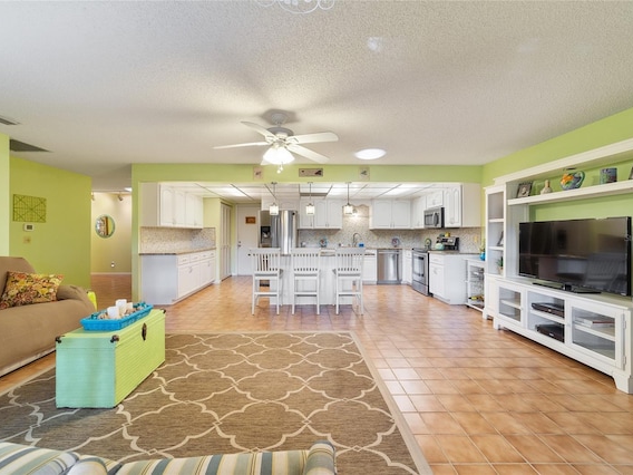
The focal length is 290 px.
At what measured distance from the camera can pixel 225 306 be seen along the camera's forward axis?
16.7 feet

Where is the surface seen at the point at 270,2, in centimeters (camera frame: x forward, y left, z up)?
(149, 24, 119)

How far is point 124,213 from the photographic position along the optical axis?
9189 millimetres

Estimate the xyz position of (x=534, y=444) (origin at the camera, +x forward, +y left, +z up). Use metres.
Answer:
(1.79, -1.29, -1.23)

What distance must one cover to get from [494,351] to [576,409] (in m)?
1.04

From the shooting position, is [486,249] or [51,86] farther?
[486,249]

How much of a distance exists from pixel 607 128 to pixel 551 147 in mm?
674

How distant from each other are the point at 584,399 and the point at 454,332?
154cm

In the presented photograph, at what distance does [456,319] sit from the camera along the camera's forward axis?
14.5 ft

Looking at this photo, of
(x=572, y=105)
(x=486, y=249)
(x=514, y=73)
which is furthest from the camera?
(x=486, y=249)

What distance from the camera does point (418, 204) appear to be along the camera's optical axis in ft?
23.9

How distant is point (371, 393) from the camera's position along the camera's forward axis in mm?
2324

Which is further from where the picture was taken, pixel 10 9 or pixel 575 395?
pixel 575 395

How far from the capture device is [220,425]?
190cm

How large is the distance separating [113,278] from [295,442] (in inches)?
354

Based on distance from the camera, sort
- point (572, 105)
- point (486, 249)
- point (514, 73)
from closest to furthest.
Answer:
point (514, 73) → point (572, 105) → point (486, 249)

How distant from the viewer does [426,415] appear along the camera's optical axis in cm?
205

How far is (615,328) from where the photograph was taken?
248cm

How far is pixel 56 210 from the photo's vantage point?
5.20m

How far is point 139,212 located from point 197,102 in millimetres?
3143

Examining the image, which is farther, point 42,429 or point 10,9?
point 42,429

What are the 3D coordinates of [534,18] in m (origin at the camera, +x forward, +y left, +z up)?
(1.64, -1.18, 1.19)

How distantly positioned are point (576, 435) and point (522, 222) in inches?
105
